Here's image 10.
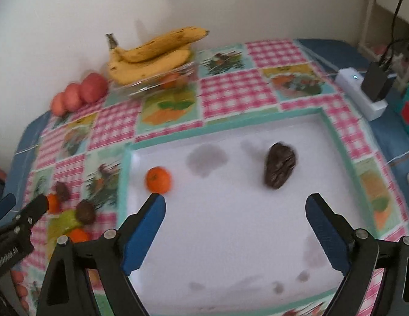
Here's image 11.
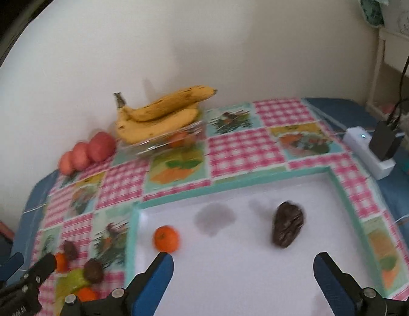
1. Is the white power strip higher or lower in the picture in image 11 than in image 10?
Lower
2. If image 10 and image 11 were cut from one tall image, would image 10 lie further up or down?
Down
